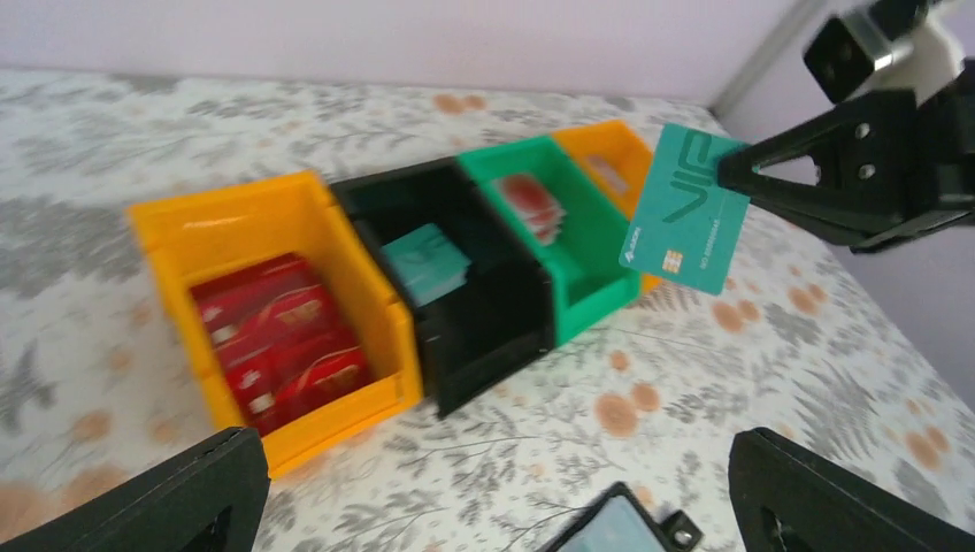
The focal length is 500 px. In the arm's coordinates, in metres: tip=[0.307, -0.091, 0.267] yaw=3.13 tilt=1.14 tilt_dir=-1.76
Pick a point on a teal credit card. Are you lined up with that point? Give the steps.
Teal credit card: pixel (686, 209)
Where the gripper would land if it went straight down: below the image
Gap right in the image ≈ 0.123 m
Gap up in the image ≈ 0.156 m
Image right, in the arm's axes = (cos(yaw), sin(yaw)) = (cos(3.13), sin(3.13)) = (-1.000, 0.012)
Image up, in the arm's axes = (-sin(yaw), cos(yaw)) = (-0.012, -1.000)
Move = gap right * image right + gap up * image up = 0.123 * (-1.000, 0.012) + 0.156 * (-0.012, -1.000) = (-0.125, -0.155) m
Target = tip + move = (0.307, -0.091) + (-0.125, -0.155) = (0.182, -0.246) m
Distance to move = sqrt((-0.125)^2 + (-0.155)^2) = 0.199 m
Lined up (within 0.02 m)? 0.199 >= 0.02, so no
